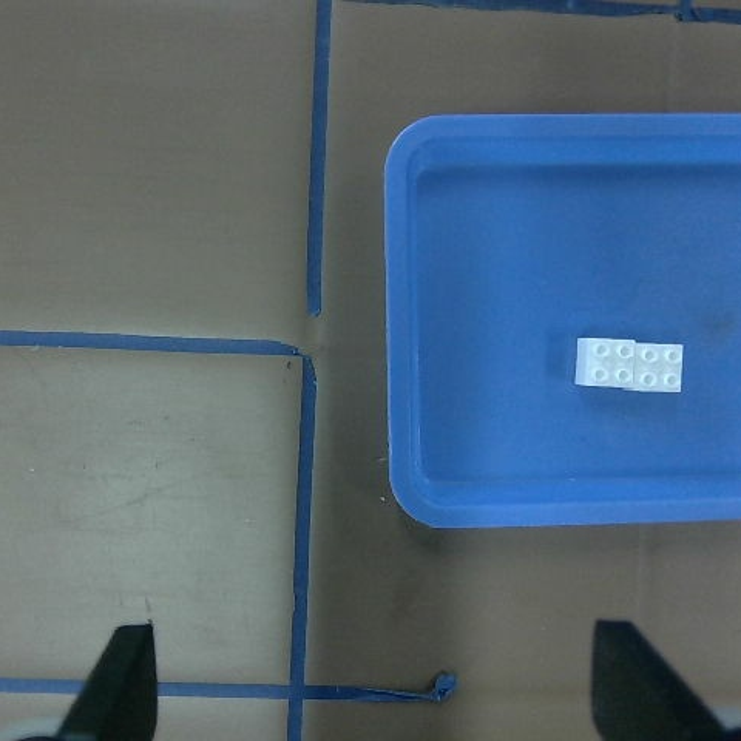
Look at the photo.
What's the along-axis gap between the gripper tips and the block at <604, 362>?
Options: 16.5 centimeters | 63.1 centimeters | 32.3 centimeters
32.3 centimeters
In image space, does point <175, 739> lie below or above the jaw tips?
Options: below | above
below
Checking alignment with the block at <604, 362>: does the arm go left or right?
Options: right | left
right
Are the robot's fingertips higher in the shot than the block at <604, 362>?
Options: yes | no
no
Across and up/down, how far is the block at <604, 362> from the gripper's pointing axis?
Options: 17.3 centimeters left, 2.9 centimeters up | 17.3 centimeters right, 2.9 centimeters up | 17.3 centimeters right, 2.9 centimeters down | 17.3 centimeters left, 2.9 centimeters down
17.3 centimeters right, 2.9 centimeters up
